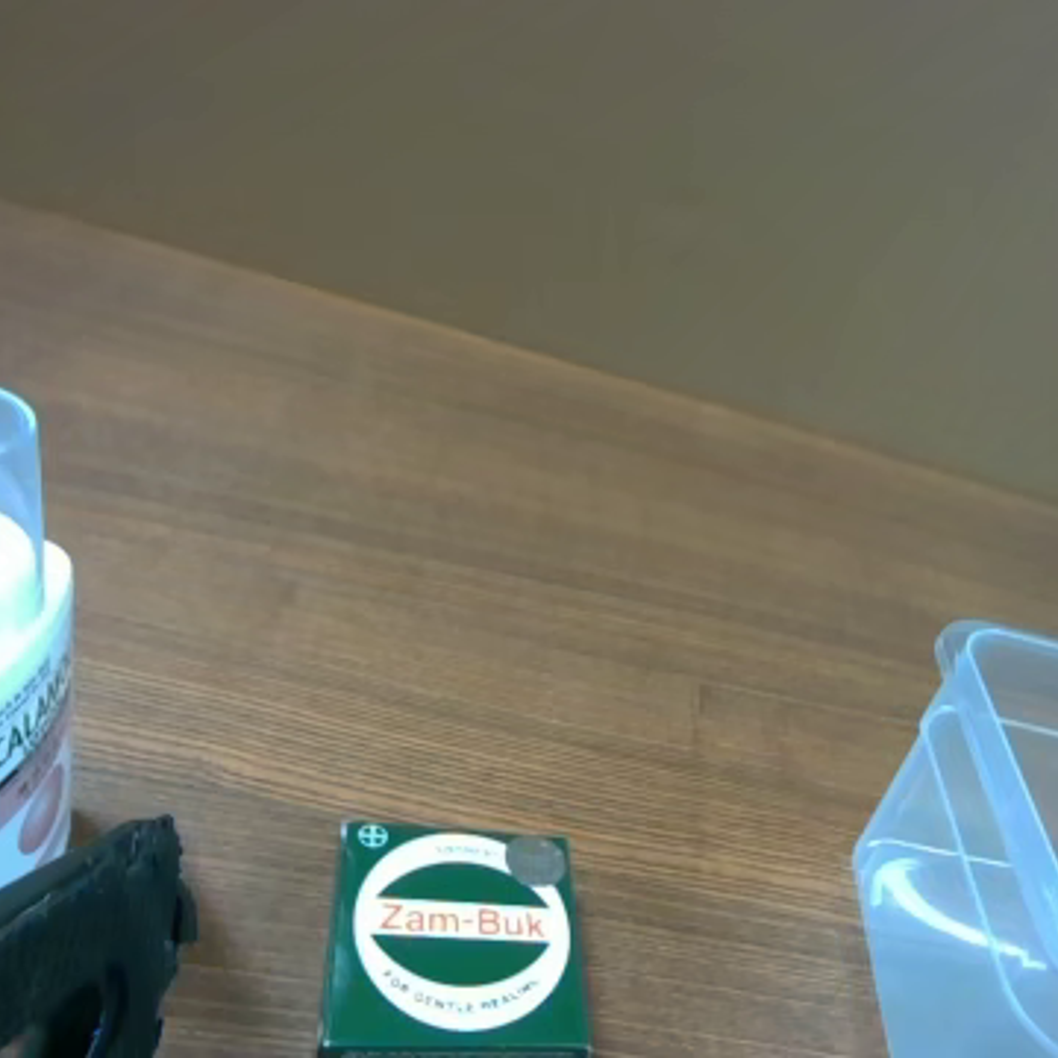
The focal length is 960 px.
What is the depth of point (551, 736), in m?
0.344
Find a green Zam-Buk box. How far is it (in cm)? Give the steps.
Pixel: (454, 938)
Edge pixels: (330, 940), (580, 940)
Apparent size = 580 - 330 = 250 px
Actual size ≈ 6.3 cm
Distance from the camera = focal length · actual size / apparent size = 960 · 6.3 / 250 = 24.2 cm
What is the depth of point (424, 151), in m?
0.543
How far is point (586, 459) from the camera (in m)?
0.520
